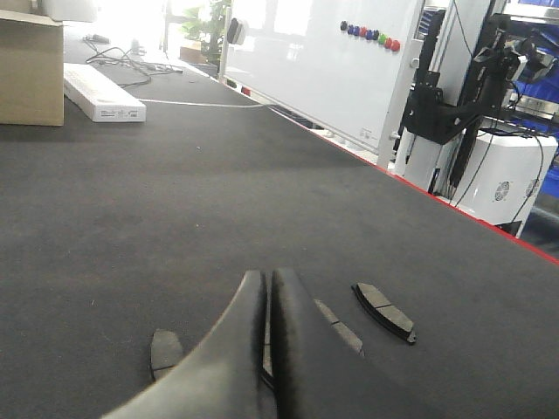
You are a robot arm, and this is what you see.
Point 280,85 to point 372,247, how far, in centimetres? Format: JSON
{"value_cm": 109.2}
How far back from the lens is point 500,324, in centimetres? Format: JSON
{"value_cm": 61.0}
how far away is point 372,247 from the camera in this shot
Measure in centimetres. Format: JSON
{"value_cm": 75.5}
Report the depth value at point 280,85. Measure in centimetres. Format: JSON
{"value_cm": 170.7}
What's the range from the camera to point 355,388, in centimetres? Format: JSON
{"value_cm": 7.1}
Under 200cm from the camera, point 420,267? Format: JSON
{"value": true}
